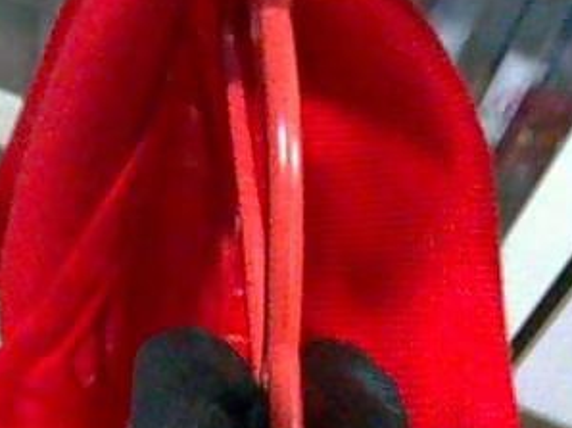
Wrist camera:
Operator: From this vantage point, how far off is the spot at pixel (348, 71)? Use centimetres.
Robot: 11.3 centimetres, roughly.
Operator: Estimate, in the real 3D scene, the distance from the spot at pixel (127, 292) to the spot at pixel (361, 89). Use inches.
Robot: Approximately 2.3 inches.
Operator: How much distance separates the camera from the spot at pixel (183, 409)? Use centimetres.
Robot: Estimated at 7.0 centimetres.
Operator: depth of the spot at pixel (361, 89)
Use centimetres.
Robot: The depth is 11.4 centimetres.
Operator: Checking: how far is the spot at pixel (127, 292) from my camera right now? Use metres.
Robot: 0.143 metres or so.
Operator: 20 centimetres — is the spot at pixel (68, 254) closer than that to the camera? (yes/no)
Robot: yes
